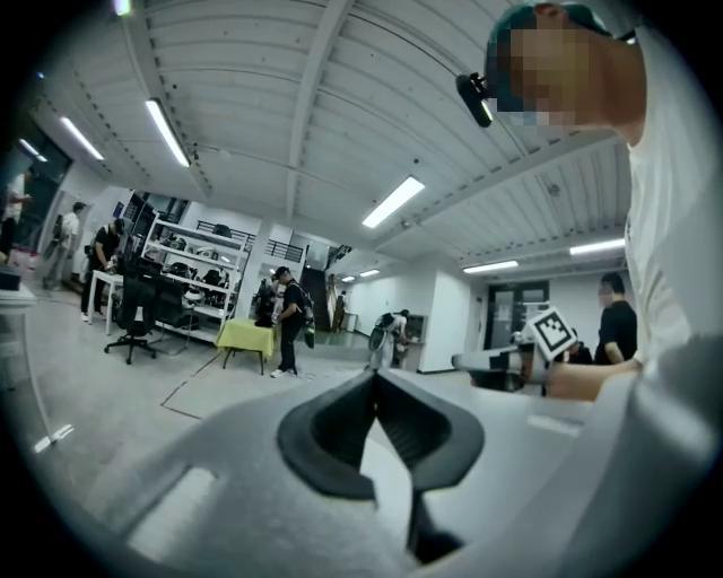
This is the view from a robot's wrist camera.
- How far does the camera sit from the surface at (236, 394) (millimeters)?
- around 1389 mm
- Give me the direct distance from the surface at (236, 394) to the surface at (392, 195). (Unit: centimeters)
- around 285.4 cm
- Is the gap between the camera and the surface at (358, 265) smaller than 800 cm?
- yes
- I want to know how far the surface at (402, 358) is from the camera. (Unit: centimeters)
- around 353.7 cm
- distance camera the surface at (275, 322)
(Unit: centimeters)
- around 221.1 cm
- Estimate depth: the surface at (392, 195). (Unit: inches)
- around 73.0 in
